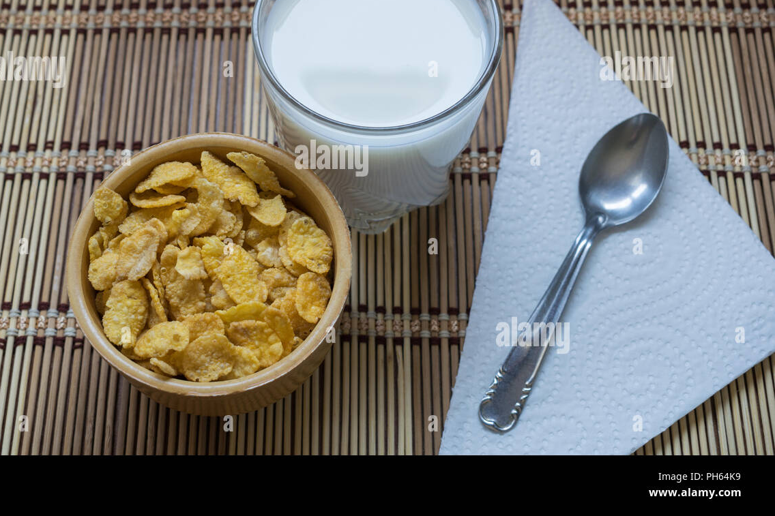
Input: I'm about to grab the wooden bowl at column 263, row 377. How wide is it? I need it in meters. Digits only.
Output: 0.090
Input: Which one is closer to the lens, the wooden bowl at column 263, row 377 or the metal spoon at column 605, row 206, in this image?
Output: wooden bowl
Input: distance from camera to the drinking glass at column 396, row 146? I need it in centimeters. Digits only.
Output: 39.8
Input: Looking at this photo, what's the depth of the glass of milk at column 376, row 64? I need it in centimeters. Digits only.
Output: 41.1
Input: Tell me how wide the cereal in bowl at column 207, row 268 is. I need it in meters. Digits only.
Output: 0.076
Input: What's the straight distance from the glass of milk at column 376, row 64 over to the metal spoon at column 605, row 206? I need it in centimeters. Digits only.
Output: 10.5
